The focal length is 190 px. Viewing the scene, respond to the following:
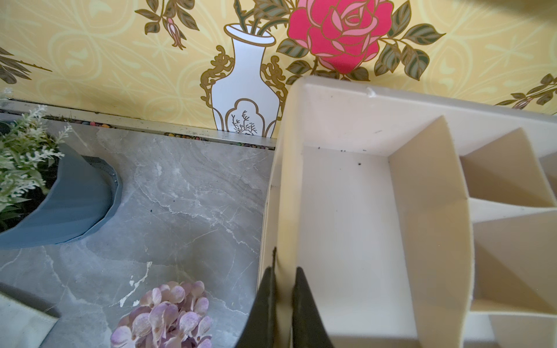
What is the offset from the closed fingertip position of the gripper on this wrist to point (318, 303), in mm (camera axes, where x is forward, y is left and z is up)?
(68, -32, -55)

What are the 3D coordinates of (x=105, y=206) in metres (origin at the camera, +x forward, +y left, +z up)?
(0.300, 0.269, -0.055)

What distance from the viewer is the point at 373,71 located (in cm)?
28.9

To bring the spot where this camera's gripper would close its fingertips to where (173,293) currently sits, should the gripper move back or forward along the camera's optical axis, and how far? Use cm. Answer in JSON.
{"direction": "forward", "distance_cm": 12.3}

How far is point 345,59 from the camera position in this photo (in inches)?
10.77

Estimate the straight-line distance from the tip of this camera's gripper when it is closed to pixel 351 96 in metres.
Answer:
0.121

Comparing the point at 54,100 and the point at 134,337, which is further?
the point at 54,100

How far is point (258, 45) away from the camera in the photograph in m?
0.261

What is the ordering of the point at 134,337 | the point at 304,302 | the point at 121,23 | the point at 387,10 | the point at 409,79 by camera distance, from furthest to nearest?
1. the point at 409,79
2. the point at 121,23
3. the point at 387,10
4. the point at 134,337
5. the point at 304,302

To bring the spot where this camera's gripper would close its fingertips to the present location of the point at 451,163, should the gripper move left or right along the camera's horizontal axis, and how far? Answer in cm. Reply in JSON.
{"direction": "right", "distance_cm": 12.9}

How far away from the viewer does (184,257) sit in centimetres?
31.3

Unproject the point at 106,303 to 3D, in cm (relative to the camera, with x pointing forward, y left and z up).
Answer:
(27.6, 24.7, -17.9)

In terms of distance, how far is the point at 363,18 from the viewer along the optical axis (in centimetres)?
22.9

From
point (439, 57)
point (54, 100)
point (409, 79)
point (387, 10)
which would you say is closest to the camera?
point (387, 10)

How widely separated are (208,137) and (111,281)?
267 millimetres

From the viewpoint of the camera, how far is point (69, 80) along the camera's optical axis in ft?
1.075

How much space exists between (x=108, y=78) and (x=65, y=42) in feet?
0.189

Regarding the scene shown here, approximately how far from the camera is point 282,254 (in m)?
0.086

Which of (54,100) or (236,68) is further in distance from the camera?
(54,100)

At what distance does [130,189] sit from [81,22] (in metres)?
0.227

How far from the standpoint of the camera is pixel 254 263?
32.7cm

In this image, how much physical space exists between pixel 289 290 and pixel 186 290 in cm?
20.8

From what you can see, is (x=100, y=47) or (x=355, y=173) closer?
(x=355, y=173)

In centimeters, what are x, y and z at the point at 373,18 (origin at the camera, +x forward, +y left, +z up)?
(22.8, -11.0, 16.5)

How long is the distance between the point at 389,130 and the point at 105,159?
44.8cm

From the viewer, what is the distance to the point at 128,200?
0.331 m

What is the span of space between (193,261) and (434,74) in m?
0.456
